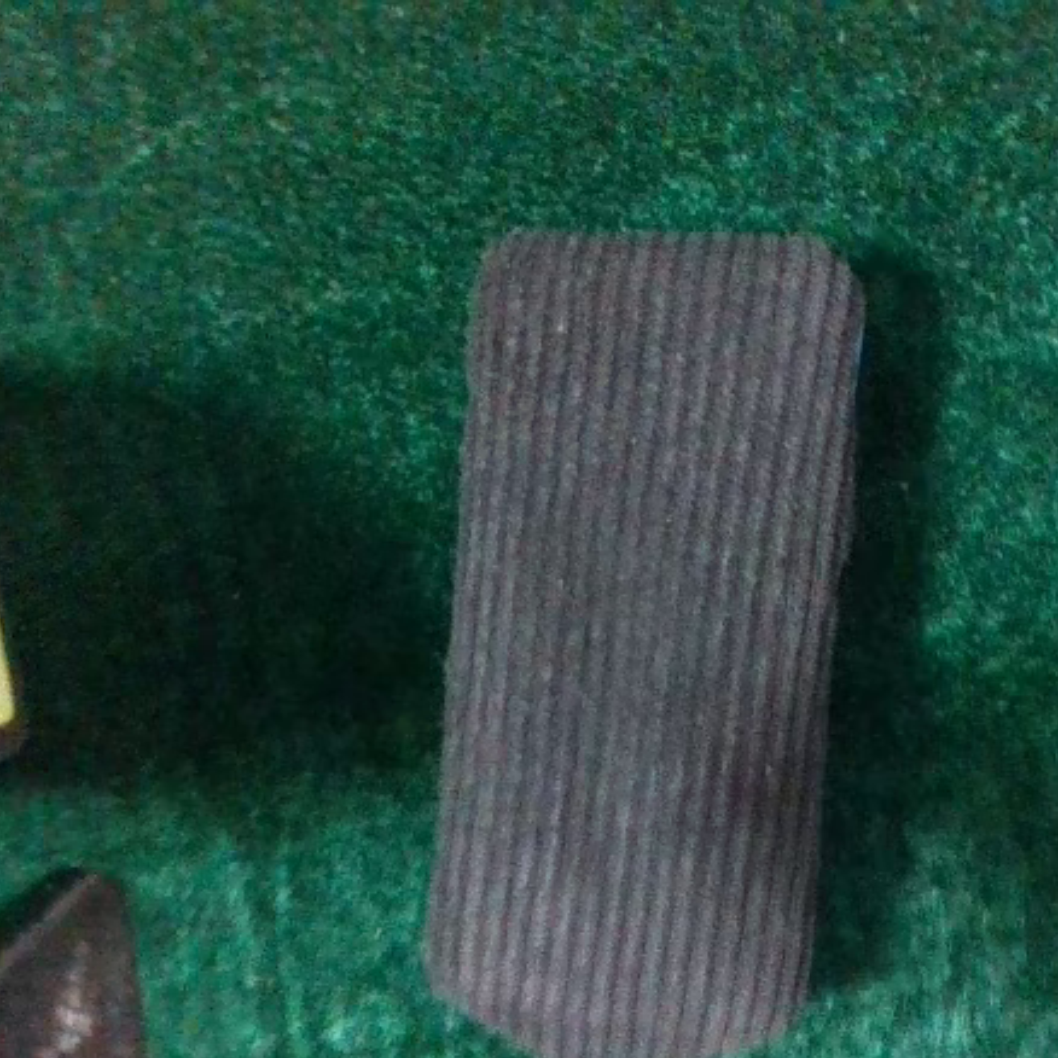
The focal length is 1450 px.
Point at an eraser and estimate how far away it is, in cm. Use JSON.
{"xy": [658, 440], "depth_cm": 19.5}
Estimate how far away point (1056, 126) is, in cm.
21.3
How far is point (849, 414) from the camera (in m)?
0.197
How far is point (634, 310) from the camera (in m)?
0.194
